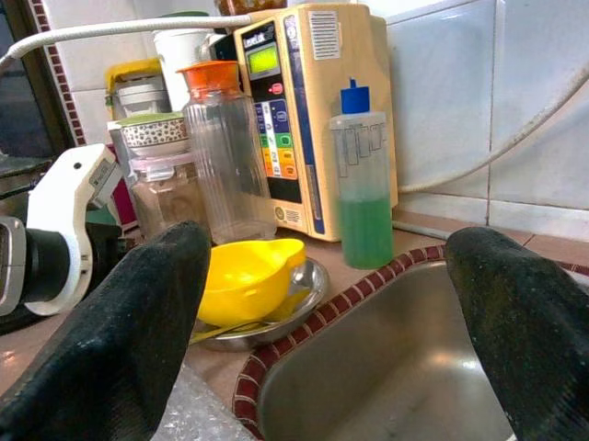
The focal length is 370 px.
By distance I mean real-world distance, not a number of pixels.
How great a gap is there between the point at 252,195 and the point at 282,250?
15.2 cm

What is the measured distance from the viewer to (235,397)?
268 mm

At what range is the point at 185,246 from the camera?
84mm

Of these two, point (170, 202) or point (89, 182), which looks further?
point (170, 202)

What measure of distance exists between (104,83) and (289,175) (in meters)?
0.62

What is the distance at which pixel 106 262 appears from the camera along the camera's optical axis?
244 millimetres

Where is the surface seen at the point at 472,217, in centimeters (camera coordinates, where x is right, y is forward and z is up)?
(24.3, 50.0, -0.4)

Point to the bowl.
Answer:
[244, 280]

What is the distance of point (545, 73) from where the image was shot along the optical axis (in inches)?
15.61

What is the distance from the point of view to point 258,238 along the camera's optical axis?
51.3 centimetres

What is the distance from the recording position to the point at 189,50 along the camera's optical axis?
645 millimetres

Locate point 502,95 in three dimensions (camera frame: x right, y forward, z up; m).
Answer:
(0.246, 0.433, 0.140)

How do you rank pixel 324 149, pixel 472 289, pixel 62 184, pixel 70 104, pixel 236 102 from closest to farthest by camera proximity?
pixel 472 289
pixel 62 184
pixel 324 149
pixel 236 102
pixel 70 104

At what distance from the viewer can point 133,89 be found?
0.79m

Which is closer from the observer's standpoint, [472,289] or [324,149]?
[472,289]

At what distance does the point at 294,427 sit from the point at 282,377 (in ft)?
0.18

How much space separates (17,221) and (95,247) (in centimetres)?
4.4

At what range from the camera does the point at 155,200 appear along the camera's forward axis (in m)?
0.51
